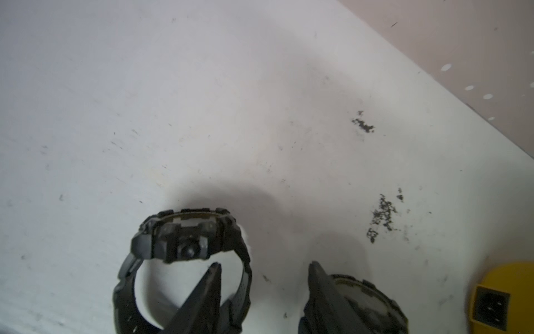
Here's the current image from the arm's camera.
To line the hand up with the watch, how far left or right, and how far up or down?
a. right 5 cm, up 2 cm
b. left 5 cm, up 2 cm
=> b
